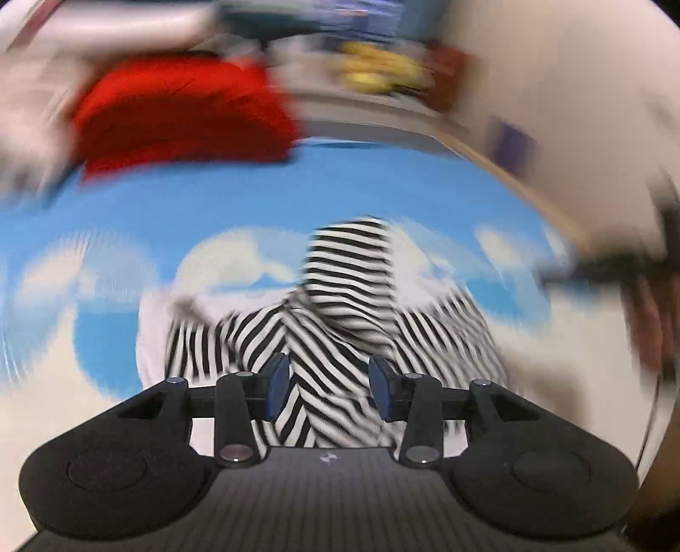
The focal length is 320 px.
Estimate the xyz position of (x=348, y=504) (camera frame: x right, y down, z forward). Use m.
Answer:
(0.003, 0.039, 0.046)

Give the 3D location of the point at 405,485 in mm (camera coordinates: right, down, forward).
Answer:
(14, 38, 50)

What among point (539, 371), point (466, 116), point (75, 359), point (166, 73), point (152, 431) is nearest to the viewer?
point (152, 431)

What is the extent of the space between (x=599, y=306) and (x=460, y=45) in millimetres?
1554

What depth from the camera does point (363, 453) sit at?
0.060 metres

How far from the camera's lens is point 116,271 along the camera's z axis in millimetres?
388

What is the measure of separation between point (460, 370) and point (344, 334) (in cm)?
15.9

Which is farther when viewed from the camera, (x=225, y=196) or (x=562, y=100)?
(x=562, y=100)

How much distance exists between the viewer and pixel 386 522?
0.135 feet

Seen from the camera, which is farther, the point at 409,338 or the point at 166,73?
the point at 166,73

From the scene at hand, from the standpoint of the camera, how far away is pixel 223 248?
1.553 feet

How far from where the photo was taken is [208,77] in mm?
523

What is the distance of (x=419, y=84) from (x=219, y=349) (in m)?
1.482

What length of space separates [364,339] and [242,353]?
0.147m

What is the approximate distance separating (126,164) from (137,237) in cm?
26.6

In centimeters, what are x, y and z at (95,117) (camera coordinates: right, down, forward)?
(-49.1, -34.1, 43.9)

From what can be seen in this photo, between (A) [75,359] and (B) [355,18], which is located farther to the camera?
(B) [355,18]

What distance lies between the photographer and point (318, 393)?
1.037ft

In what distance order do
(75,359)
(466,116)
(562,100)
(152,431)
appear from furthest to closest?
(466,116) > (562,100) > (75,359) > (152,431)

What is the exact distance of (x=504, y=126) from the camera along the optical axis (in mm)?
1174

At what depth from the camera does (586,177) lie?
3.220 feet

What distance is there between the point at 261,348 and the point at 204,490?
30.8cm

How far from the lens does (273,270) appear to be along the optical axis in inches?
17.92
